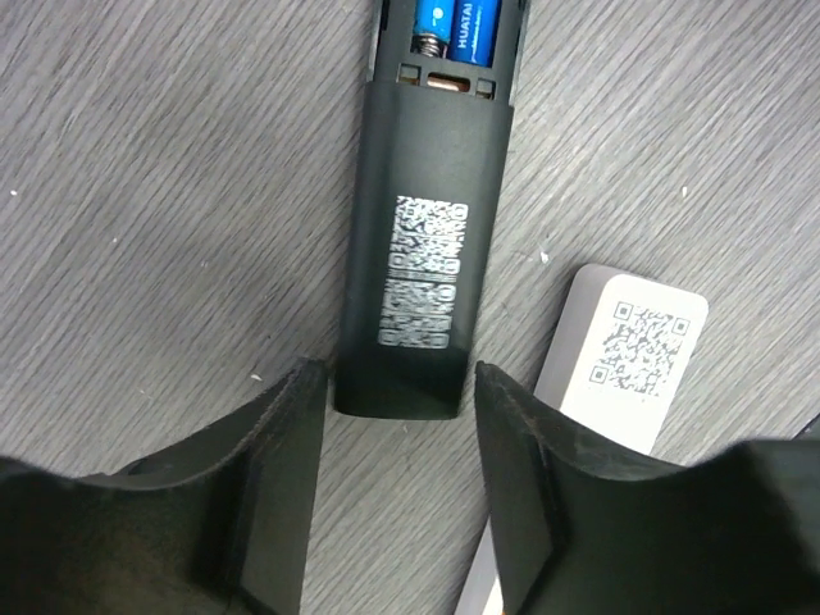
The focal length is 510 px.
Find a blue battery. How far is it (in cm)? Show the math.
Location: (479, 44)
Endpoints: (453, 28), (495, 33)
Size in pixels = sqrt((495 - 453)**2 + (33 - 28)**2) = 42 px
True size ~ 1.1 cm
Depth = focal length * true size / size in pixels = 510 * 1.1 / 42 = 13.4 cm
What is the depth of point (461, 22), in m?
0.13
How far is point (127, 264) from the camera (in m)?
0.14
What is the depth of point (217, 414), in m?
0.15
